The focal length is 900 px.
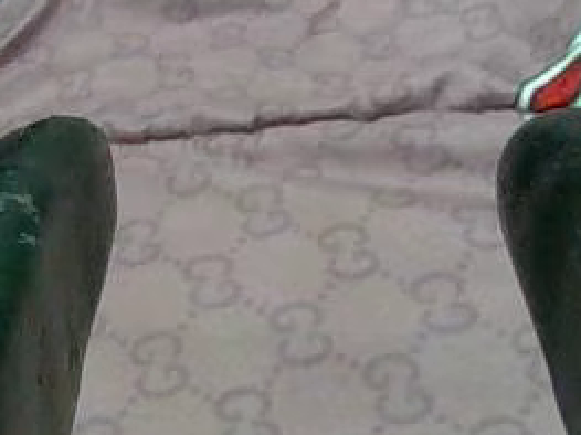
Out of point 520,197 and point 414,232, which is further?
point 414,232

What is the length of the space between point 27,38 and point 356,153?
133 mm

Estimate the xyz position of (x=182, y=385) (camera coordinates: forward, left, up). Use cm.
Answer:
(21.2, 2.5, -3.8)

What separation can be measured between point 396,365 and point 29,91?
0.160m

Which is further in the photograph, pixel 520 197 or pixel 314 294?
pixel 314 294

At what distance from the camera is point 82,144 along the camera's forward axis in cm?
9.6

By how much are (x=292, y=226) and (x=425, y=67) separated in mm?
76

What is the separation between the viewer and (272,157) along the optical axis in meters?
0.256

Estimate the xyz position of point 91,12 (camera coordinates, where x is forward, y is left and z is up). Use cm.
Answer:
(31.4, 7.2, 7.4)

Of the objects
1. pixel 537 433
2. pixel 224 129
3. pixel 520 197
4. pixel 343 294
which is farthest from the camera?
pixel 224 129

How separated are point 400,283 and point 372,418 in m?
0.035

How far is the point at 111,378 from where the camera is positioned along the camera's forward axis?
0.706 ft

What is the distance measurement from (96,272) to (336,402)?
0.109 metres

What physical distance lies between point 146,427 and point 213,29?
0.151m

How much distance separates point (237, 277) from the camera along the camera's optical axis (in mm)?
228

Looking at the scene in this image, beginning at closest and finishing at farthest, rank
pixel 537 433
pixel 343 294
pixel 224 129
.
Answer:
pixel 537 433 < pixel 343 294 < pixel 224 129

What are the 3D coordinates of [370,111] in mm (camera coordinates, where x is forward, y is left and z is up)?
(267, -24, 32)

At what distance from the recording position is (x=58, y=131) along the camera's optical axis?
0.312 ft

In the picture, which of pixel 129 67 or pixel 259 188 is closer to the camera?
pixel 259 188

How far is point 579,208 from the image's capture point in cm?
8.3

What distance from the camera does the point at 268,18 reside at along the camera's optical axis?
1.008 feet

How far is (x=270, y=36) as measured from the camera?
0.300 m

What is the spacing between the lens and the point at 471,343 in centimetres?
21.1
